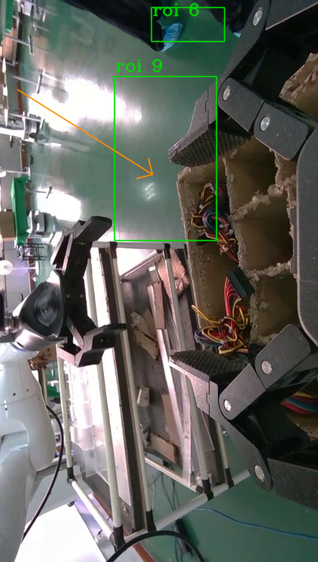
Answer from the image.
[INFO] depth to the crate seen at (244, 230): 41 cm
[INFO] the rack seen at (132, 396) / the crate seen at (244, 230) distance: 88 cm
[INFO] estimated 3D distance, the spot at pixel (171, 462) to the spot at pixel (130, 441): 59 cm
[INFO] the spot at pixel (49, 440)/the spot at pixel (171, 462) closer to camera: The spot at pixel (49, 440)
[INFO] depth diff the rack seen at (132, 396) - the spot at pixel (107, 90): -188 cm
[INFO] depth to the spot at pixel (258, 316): 39 cm
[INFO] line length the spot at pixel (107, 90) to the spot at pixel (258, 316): 334 cm
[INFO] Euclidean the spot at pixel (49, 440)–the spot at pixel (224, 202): 52 cm
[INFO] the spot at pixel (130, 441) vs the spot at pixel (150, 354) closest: The spot at pixel (130, 441)
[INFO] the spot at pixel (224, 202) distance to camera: 43 cm
